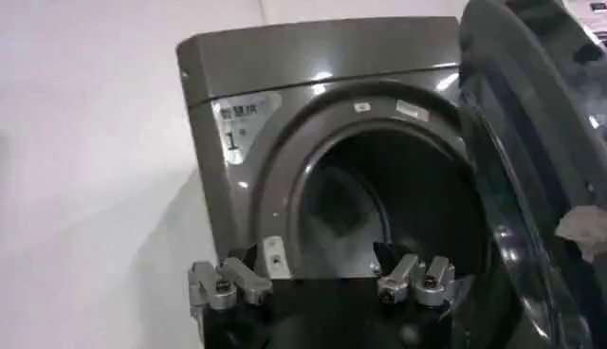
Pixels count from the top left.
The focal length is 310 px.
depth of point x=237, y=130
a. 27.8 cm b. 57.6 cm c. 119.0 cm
b
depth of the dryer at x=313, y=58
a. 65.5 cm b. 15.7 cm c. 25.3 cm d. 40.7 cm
a
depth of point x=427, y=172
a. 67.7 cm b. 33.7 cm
a
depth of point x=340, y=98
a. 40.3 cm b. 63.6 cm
b
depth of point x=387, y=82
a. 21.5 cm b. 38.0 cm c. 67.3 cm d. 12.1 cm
c
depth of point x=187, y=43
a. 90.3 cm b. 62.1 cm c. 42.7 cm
b
